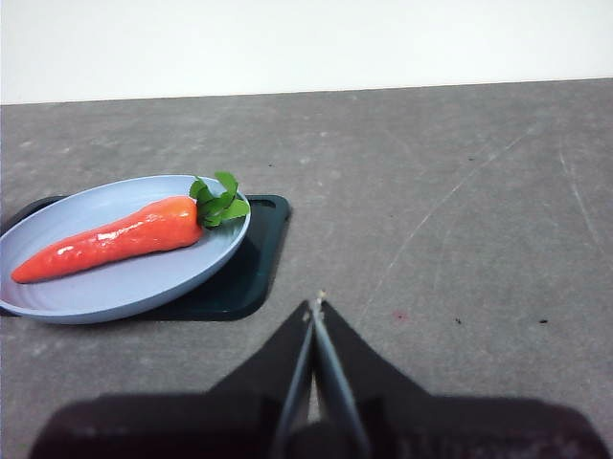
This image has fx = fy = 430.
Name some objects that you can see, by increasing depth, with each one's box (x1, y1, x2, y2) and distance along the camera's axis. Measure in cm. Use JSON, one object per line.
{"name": "black tray", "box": [3, 195, 290, 320], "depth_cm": 31.2}
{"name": "light blue plate", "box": [0, 175, 250, 324], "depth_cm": 31.5}

